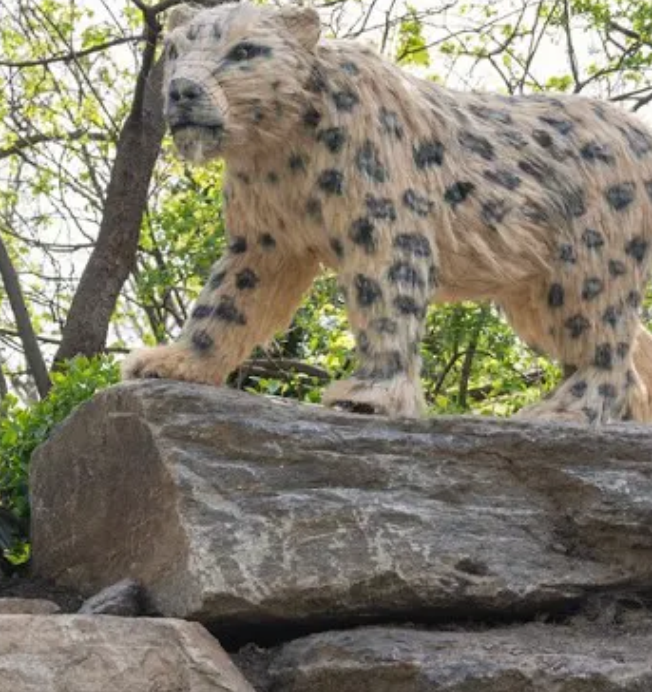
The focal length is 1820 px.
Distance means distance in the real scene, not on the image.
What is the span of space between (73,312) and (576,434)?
11.3 feet

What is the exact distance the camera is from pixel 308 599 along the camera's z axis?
5810mm

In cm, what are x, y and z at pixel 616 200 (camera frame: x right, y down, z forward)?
(105, -53, 673)

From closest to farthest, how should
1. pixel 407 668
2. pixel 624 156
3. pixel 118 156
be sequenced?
1. pixel 407 668
2. pixel 624 156
3. pixel 118 156

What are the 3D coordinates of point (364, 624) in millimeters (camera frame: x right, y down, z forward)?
(118, 895, 5958)

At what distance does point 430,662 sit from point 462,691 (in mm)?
128

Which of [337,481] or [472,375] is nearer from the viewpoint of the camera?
[337,481]

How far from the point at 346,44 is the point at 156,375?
1317 mm

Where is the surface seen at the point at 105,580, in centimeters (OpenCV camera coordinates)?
(-75, 80, 619)

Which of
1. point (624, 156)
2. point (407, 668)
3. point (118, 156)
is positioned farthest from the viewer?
point (118, 156)

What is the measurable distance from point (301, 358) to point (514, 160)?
11.3ft

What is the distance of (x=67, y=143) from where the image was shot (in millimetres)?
10965

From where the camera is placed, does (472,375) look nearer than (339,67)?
No

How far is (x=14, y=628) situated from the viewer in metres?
5.50

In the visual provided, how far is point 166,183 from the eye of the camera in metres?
10.9

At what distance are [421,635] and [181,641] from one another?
2.62ft

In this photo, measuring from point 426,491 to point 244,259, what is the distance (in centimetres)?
101

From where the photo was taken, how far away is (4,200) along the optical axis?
1160 centimetres

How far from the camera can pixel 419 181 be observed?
623 centimetres

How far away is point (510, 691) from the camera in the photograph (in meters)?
5.76

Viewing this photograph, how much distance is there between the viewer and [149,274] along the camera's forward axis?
9939mm

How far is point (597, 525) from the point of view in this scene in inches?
244

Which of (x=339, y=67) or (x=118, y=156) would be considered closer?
(x=339, y=67)
